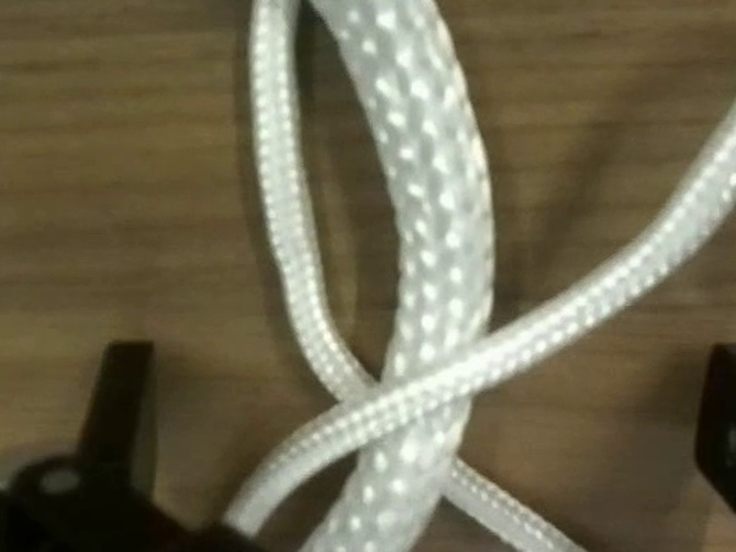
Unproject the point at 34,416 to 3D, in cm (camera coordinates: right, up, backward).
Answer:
(-5.3, -2.2, -15.8)

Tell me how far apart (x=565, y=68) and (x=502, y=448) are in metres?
0.062

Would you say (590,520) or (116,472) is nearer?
(116,472)

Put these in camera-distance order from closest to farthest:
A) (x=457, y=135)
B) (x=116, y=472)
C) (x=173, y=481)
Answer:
(x=116, y=472) → (x=457, y=135) → (x=173, y=481)

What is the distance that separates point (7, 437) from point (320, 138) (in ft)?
0.228

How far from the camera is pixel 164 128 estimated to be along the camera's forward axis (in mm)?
143

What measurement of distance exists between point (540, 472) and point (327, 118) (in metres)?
0.070

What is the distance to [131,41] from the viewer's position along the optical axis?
0.137 m

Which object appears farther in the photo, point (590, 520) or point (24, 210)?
point (590, 520)

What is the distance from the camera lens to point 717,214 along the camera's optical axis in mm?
143

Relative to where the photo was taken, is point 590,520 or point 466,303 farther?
point 590,520

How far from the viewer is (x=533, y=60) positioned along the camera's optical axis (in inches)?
5.75

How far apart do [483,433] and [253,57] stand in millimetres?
72

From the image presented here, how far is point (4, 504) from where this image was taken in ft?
0.365

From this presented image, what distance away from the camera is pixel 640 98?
0.494 ft

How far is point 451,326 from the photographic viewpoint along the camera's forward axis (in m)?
0.149

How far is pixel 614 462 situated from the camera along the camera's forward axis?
0.175 m

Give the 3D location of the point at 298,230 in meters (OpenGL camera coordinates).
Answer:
(-0.010, 0.007, -0.147)

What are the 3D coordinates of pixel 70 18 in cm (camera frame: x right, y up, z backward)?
(-4.1, 3.5, -13.5)

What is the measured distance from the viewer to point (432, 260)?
5.70 inches

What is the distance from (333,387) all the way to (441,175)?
3.9 centimetres

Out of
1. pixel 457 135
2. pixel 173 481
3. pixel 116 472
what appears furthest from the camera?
pixel 173 481
